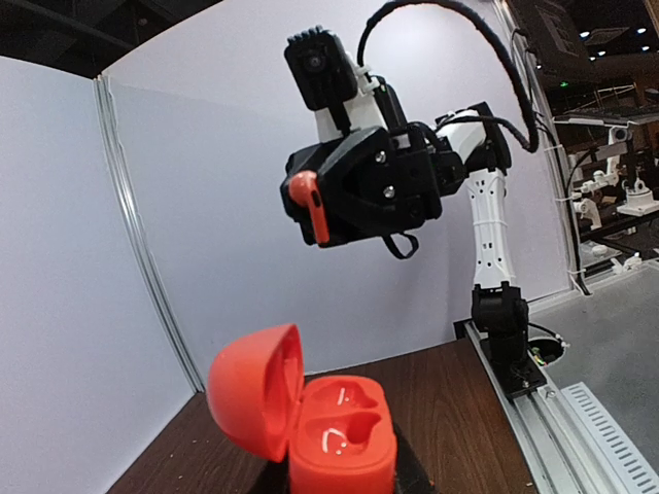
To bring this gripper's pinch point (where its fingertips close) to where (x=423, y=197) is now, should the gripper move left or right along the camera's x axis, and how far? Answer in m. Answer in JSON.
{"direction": "right", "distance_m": 0.054}

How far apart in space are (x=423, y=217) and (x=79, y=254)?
2.517 feet

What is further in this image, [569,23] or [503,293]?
[569,23]

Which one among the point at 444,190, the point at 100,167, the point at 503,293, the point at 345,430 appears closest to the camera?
the point at 345,430

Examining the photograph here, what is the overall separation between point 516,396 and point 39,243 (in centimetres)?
91.9

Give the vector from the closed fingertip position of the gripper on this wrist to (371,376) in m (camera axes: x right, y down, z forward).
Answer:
(0.066, 0.190, 0.583)

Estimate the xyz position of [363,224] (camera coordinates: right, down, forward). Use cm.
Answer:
(1.4, -1.7, 18.1)

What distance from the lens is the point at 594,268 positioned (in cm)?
72.1

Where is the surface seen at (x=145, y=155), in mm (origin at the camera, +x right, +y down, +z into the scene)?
(-514, -270, 801)

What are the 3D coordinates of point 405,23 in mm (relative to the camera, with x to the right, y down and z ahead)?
(149, -519, 639)

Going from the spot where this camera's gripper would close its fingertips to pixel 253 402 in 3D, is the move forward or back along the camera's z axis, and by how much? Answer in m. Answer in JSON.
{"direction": "back", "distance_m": 0.037}

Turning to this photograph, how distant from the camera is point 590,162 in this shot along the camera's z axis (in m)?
0.61

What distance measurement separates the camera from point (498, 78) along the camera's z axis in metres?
0.63

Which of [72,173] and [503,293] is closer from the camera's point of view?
[503,293]

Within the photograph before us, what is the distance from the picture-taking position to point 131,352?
710 millimetres

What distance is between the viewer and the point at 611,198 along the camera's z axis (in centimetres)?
98.0

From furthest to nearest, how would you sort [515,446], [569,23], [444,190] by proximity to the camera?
[569,23] → [515,446] → [444,190]

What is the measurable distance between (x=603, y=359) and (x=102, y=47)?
3596mm

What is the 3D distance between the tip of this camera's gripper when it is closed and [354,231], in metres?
0.15

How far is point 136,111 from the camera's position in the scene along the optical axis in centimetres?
78.3

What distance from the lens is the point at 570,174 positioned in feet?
2.02

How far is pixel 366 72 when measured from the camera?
0.21 m

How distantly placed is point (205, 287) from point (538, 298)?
2.659 feet

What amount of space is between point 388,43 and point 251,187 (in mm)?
452

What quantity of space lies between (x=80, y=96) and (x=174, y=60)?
290 millimetres

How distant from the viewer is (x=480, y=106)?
47.2 cm

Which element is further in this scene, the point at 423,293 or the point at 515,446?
the point at 423,293
